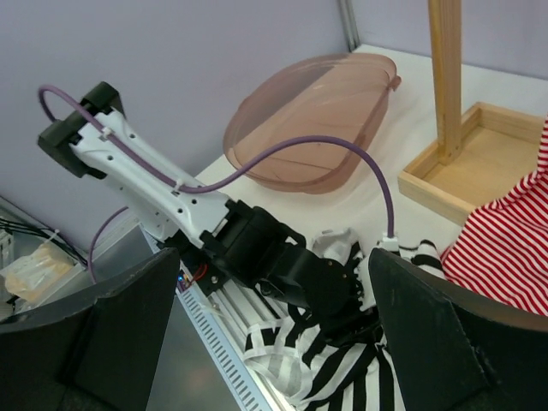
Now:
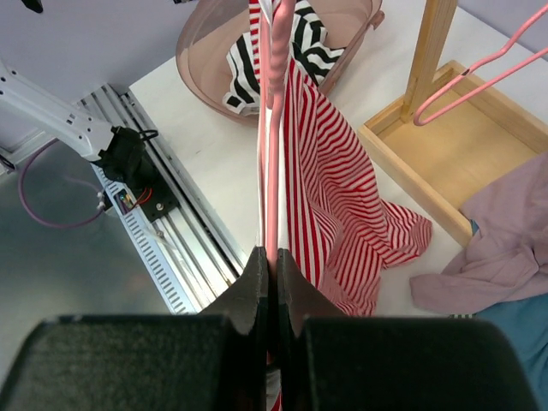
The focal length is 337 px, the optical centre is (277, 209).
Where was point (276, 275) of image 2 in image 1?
on the gripper
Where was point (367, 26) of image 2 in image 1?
[387, 90]
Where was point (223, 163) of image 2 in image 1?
hidden
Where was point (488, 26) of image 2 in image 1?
[506, 72]
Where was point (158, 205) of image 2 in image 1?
[213, 277]
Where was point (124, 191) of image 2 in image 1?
[182, 271]
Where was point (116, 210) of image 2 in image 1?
[175, 289]
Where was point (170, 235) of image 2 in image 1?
[226, 306]
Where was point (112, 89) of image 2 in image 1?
hidden
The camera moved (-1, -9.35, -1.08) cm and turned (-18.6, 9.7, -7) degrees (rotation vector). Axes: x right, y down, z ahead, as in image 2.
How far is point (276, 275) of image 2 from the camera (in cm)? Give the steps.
In image 1: it moves with the camera, so can't triangulate
Depth by eye: about 11.1 cm
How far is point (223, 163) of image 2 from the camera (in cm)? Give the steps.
In image 1: hidden, so can't triangulate
Depth by eye: about 69.0 cm
